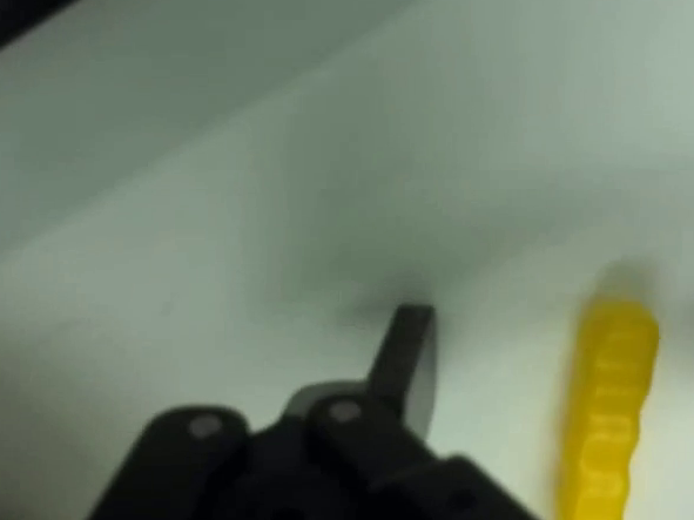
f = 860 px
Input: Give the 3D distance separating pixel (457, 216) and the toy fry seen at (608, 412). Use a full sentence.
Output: distance from pixel (457, 216) to the toy fry seen at (608, 412) is roughly 48 mm
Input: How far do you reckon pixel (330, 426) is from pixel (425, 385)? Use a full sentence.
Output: The vector from pixel (330, 426) to pixel (425, 385) has a length of 37 mm.
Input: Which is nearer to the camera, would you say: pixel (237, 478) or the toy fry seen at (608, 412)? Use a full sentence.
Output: Weighing pixel (237, 478) against the toy fry seen at (608, 412) for camera distance, the nearer is pixel (237, 478).
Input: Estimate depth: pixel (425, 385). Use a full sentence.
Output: From where the picture was taken, pixel (425, 385) is about 152 mm away.
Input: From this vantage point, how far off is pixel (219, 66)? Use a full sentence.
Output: Pixel (219, 66) lies at roughly 151 mm from the camera.
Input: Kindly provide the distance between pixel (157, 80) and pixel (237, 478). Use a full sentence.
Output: Pixel (237, 478) lies at a distance from pixel (157, 80) of about 74 mm.
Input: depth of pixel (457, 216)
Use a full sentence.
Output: The depth of pixel (457, 216) is 157 mm.
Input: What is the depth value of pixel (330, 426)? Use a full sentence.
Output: The estimated depth of pixel (330, 426) from the camera is 119 mm.
